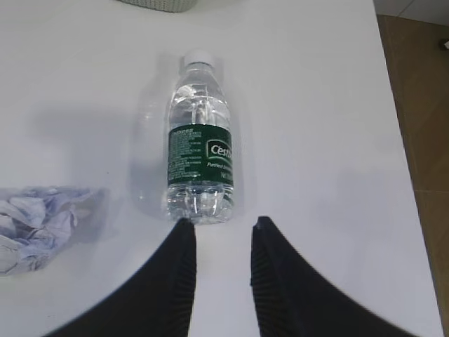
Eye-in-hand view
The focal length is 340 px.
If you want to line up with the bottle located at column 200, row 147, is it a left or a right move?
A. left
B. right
A. left
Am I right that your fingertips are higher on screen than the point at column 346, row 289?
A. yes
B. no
A. yes
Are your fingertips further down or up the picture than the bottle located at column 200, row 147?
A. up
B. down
B. down
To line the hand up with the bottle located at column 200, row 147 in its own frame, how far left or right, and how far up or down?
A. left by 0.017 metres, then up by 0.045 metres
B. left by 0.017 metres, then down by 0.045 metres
B. left by 0.017 metres, then down by 0.045 metres
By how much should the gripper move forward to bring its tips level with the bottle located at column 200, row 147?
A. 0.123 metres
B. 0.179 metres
B. 0.179 metres
